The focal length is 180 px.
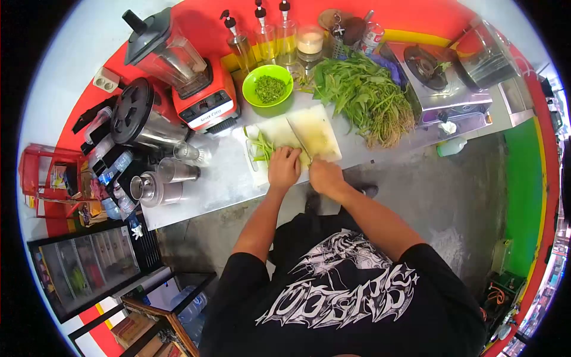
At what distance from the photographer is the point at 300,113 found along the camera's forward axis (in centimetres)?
59.5

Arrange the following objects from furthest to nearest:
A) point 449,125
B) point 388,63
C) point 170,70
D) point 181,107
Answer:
point 449,125, point 388,63, point 181,107, point 170,70

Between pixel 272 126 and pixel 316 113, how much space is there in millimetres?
156

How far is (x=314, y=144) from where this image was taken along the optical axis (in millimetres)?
600

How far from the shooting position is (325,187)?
0.458 m

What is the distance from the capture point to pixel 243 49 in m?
0.444

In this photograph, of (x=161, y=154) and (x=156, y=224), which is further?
(x=156, y=224)

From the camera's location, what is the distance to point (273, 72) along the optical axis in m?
0.549

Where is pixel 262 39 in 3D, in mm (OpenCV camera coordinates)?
(-110, -448, 445)

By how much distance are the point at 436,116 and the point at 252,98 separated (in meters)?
0.699

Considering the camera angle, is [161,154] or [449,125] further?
[449,125]

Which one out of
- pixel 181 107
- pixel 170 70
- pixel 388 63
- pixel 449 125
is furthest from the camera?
pixel 449 125

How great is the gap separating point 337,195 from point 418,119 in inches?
17.22

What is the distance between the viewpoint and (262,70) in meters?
0.516

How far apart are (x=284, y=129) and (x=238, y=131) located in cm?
17.0

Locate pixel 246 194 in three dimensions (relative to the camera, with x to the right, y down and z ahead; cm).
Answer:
(-16.9, 4.5, 59.3)

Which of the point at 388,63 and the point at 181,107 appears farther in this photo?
the point at 388,63

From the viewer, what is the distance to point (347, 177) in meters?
1.413

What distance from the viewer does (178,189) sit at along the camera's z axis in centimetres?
56.8

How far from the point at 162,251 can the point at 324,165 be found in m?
1.775

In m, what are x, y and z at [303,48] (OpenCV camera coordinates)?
(0.022, -0.465, 0.516)

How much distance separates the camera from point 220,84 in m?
0.444

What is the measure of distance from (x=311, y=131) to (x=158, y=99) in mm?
558
